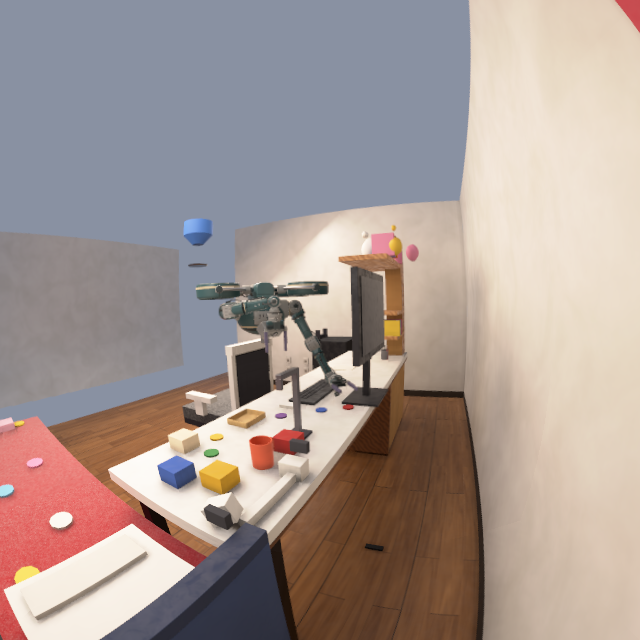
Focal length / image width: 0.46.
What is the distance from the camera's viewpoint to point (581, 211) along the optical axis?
434mm

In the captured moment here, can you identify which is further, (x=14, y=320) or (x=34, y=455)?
(x=14, y=320)

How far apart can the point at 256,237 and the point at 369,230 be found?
6.142 ft

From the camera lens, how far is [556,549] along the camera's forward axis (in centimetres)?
37.5

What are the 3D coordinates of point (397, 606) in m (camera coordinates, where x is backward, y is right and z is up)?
(-0.834, 0.340, -1.256)

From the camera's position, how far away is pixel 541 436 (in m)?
0.676

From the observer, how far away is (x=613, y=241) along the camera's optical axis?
12.91 inches

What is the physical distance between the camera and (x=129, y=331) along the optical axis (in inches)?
192.69

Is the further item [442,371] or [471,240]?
[442,371]

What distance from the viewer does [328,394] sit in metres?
1.734

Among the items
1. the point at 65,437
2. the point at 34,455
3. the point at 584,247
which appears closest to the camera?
the point at 584,247

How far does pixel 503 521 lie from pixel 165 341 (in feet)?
20.856

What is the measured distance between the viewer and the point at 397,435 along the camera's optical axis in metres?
2.683

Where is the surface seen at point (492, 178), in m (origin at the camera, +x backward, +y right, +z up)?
(-1.289, 0.932, 0.765)

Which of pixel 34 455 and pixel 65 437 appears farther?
pixel 65 437

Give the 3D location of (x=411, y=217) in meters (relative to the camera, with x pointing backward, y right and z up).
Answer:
(-3.674, 1.222, 1.369)

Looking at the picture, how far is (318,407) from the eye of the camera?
1521mm

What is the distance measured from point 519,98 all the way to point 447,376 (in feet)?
11.546

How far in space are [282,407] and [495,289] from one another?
140.6 centimetres

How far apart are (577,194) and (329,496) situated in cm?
206.3

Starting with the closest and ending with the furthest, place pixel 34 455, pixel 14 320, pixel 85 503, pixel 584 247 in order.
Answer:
pixel 584 247 < pixel 85 503 < pixel 34 455 < pixel 14 320

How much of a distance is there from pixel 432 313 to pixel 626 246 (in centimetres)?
351.2

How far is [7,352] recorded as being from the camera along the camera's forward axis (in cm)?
262.1
